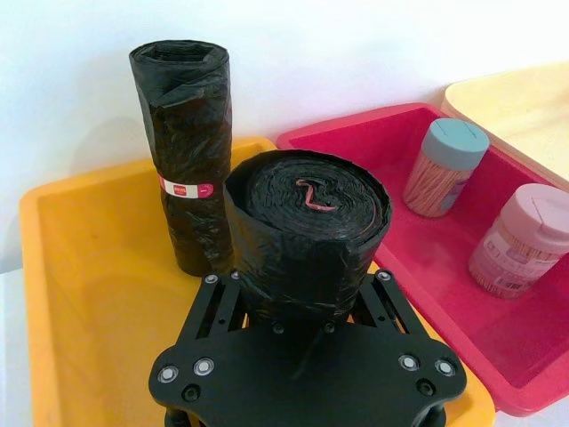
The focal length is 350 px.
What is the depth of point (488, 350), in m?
0.255
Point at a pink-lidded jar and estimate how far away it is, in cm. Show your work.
Pixel: (526, 240)
Opposite edges: (493, 293), (561, 190)
Span in pixels = √((561 - 493)² + (293 - 190)²) = 123 px
Physical span ≈ 9.3 cm
Depth = focal length × physical span / span in pixels = 350 × 9.3 / 123 = 26.5 cm
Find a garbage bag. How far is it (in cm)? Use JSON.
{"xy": [180, 75], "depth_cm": 17.4}
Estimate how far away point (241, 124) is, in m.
0.295
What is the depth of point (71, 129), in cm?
23.6
